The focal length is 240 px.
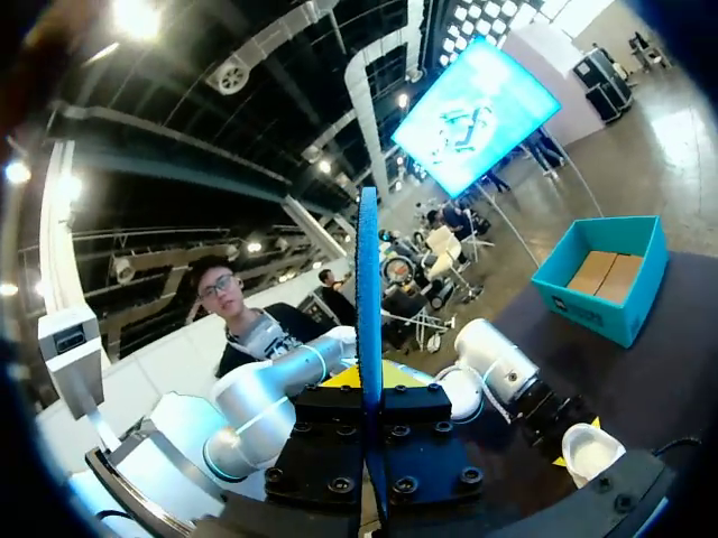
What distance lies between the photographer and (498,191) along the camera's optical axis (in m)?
5.210

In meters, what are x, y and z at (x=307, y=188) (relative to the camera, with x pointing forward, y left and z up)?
(6.083, 1.861, 2.417)

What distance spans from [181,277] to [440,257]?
16.837ft

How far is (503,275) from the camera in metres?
2.694

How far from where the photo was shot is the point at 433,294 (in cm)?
366.6

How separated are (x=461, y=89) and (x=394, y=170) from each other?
5958mm

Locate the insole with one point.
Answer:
[368, 291]

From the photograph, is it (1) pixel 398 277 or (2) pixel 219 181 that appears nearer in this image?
(1) pixel 398 277

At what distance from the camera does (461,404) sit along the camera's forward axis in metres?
0.386

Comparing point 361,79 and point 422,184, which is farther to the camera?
point 422,184

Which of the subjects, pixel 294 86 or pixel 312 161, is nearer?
pixel 294 86

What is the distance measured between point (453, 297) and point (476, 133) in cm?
260.0

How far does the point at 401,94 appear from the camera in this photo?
497.8 centimetres

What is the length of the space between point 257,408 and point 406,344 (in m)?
3.261

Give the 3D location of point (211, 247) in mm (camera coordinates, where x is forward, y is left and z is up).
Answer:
(4573, 3841, 673)

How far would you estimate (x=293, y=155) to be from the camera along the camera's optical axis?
16.338ft

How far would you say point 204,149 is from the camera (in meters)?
3.067

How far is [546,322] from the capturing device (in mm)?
595
